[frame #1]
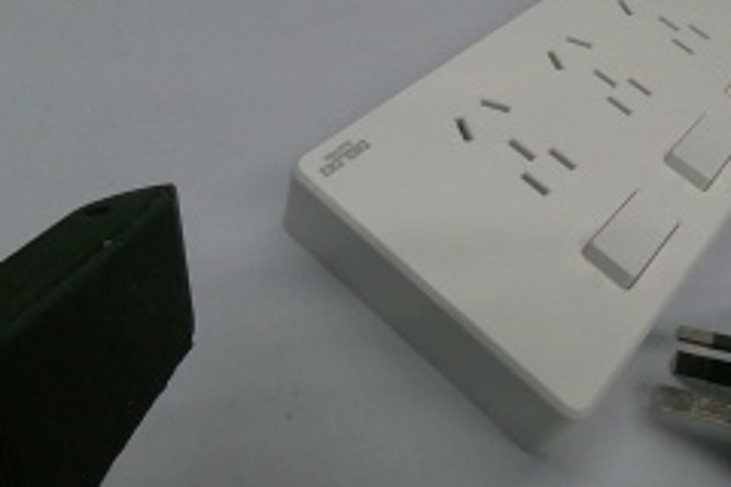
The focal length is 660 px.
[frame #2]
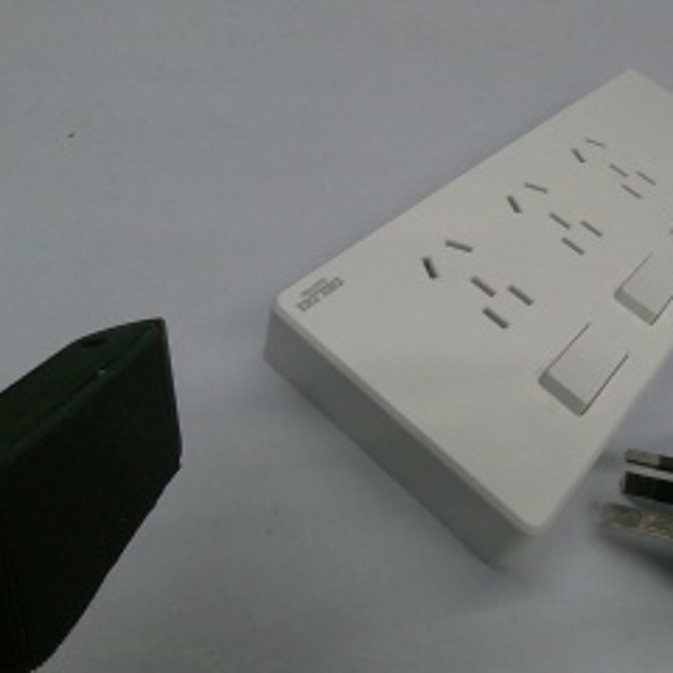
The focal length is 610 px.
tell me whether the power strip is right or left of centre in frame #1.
right
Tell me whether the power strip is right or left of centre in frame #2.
right
